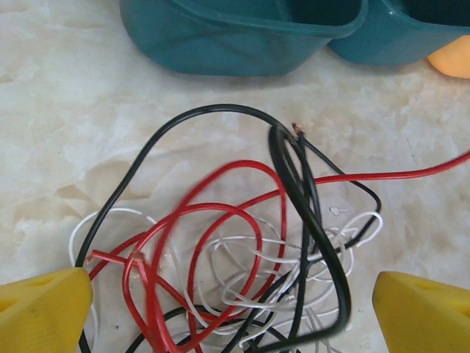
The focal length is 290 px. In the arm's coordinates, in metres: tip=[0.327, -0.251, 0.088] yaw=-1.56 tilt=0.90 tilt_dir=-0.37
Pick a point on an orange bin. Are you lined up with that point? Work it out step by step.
Orange bin: pixel (451, 59)
Where the gripper would land if it went straight down: (176, 285)
Offset right in the image ≈ 0.278 m
Offset up in the image ≈ 0.232 m
Image right, in the arm's axes = (cos(yaw), sin(yaw)) = (cos(-1.56), sin(-1.56)) = (0.011, -1.000)
Image up, in the arm's axes = (-sin(yaw), cos(yaw)) = (1.000, 0.011)
Move = offset right * image right + offset up * image up = 0.278 * (0.011, -1.000) + 0.232 * (1.000, 0.011) = (0.235, -0.275) m
Goal = tip + move = (0.327, -0.251) + (0.235, -0.275) = (0.562, -0.526) m
Distance to move = sqrt(0.235^2 + (-0.275)^2) = 0.362 m
Lined up (within 0.02 m)? 0.362 >= 0.02, so no
